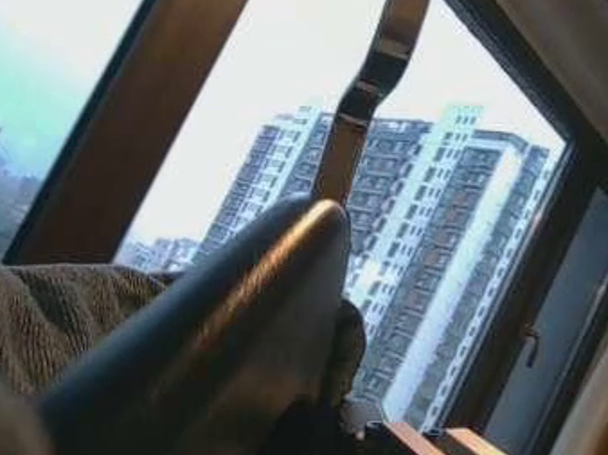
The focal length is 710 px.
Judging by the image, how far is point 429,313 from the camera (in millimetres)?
1946

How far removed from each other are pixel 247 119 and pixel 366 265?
512mm

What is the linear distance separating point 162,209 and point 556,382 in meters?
1.599

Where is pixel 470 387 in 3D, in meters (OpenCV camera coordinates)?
(0.479, 0.468, 2.078)

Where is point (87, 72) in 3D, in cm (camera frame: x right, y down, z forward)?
(-38.0, -26.9, 121.7)

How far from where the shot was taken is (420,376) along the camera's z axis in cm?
197.4

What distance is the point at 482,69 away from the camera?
1.875 metres

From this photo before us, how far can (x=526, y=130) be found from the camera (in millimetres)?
2033

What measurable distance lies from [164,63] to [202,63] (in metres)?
0.073

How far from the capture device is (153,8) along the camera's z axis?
4.040 feet

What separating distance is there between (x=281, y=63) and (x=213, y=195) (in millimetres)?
305

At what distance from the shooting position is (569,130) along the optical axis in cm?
210.4

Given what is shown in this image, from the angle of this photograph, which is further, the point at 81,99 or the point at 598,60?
the point at 598,60

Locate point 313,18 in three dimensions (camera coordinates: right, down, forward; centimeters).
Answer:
(1.6, -43.3, 149.2)

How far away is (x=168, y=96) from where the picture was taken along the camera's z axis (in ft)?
4.161

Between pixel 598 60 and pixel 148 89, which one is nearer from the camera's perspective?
pixel 148 89

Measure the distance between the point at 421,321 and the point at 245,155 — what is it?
0.761 m

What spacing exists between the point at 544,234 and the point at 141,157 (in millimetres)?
1339

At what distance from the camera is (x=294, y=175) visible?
1544 millimetres

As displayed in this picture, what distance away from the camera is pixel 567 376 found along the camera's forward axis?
2.374 meters
